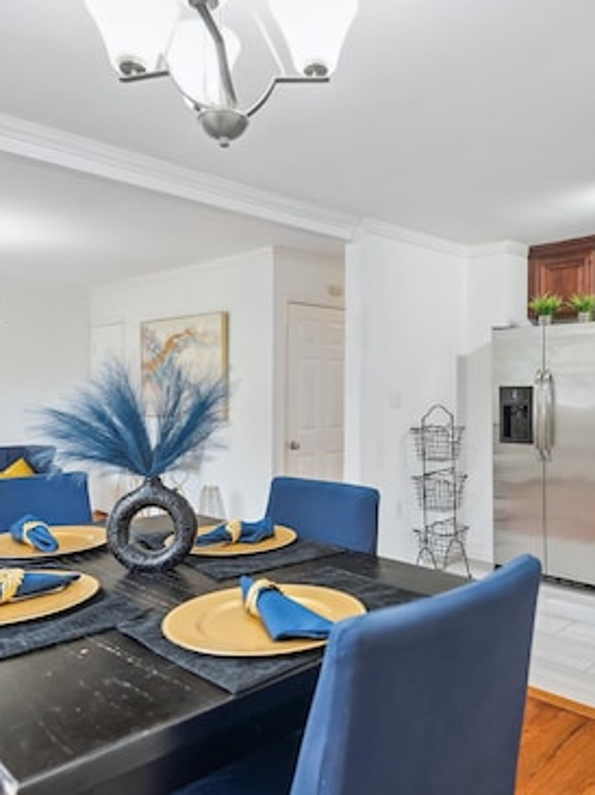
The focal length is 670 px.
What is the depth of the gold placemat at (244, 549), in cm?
185.6
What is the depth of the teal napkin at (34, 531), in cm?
185.0
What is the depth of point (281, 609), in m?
1.218
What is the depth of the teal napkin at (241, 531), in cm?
192.3
